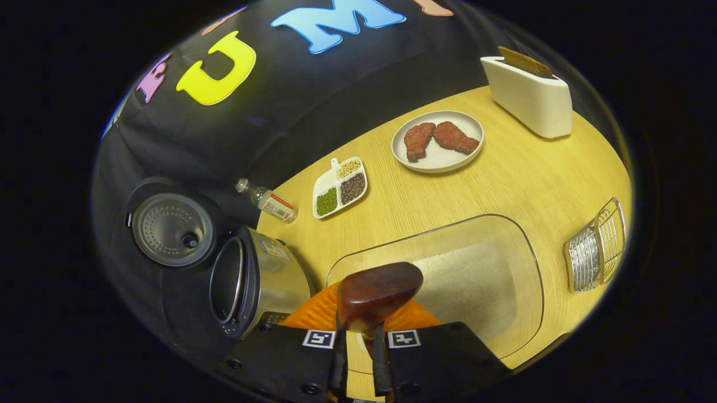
From where this photo was taken, how far away is the spot at pixel (x=484, y=242)?
Answer: 19.5 cm
From the viewpoint of this shot, is the spot at pixel (x=424, y=148) under 53 cm away? (yes/no)
Answer: yes
Could you figure out which of the spot at pixel (x=400, y=137) and the spot at pixel (x=420, y=164) is farther away?
Answer: the spot at pixel (x=400, y=137)
How far off is the spot at pixel (x=282, y=173) from whoever took this picture?
Answer: 69.6 cm
